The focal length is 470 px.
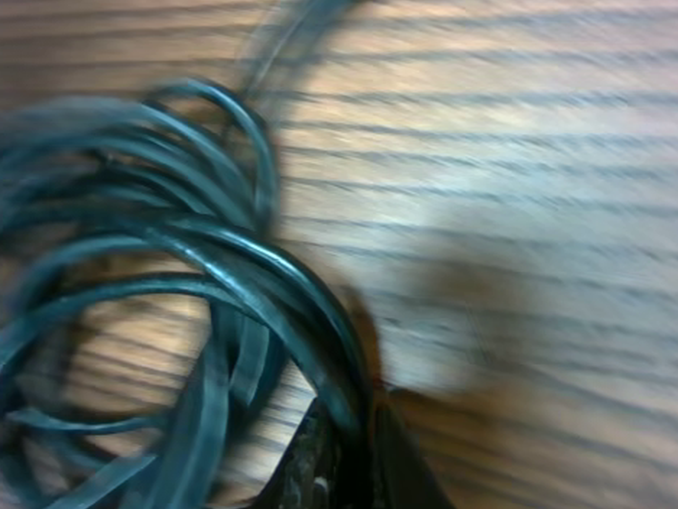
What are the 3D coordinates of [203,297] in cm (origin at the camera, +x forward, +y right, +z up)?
(11.3, -3.2, -1.0)

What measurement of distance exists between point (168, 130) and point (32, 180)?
4.4cm

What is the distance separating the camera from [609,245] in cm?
9.7

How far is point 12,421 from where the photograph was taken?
0.13 meters

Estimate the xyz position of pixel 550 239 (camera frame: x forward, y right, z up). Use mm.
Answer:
(100, 46, 3)

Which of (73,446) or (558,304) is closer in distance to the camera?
(558,304)

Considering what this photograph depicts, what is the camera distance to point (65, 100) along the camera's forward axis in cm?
13.7

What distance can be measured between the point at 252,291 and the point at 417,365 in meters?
0.04

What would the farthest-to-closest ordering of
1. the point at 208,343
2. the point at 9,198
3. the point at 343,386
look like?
the point at 9,198 > the point at 208,343 > the point at 343,386

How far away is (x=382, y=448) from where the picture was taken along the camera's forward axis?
7.1 centimetres

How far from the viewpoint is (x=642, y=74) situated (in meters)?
0.10

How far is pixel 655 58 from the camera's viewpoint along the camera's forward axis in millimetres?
98

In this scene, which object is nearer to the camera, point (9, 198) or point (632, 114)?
point (632, 114)

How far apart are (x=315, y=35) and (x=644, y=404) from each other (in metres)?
0.11

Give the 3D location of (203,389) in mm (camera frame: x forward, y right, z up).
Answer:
(110, -31, -31)

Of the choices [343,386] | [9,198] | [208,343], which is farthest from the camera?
[9,198]

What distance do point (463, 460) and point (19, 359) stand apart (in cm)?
11.3

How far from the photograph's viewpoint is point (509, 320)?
0.329 ft

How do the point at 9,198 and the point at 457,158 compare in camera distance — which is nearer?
the point at 457,158

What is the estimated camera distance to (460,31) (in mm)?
110

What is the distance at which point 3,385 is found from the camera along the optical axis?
0.12 metres

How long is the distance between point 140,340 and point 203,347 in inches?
0.72

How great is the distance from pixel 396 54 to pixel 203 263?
6.8 cm
